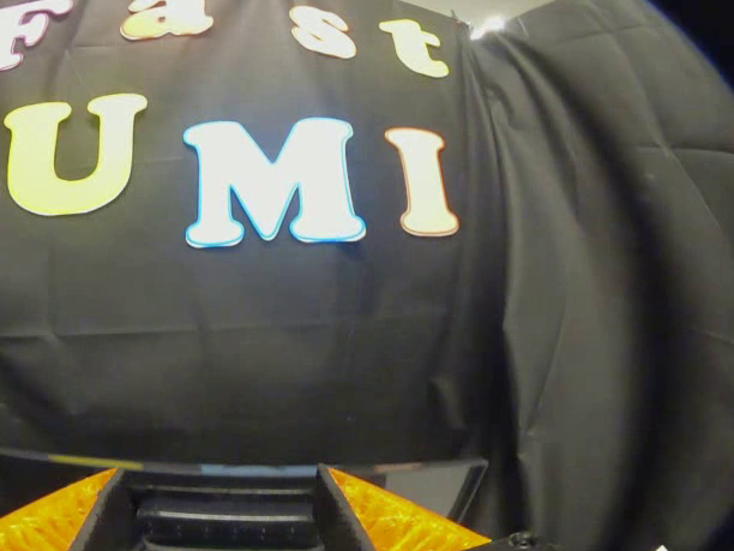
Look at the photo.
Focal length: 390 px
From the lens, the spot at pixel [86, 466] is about 16 centimeters away.
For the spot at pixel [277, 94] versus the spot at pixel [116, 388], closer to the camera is the spot at pixel [116, 388].
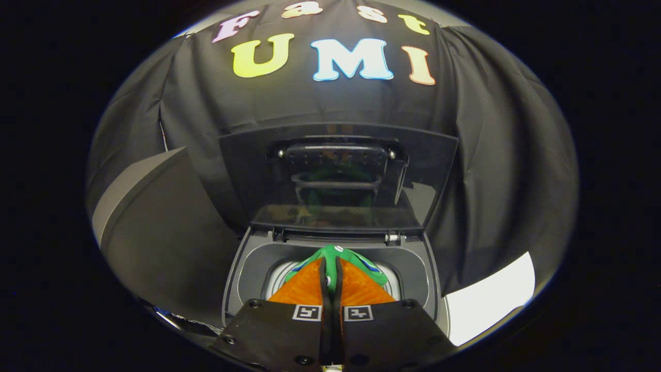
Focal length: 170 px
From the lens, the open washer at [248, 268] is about 26 centimeters away.
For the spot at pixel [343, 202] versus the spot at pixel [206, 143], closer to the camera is the spot at pixel [343, 202].
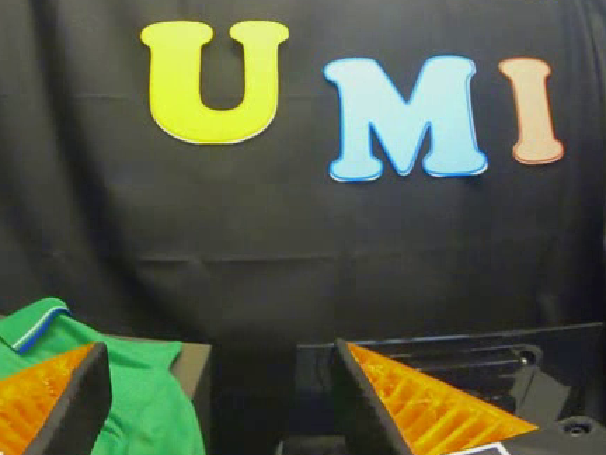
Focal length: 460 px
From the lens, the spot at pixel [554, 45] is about 104 centimeters away.
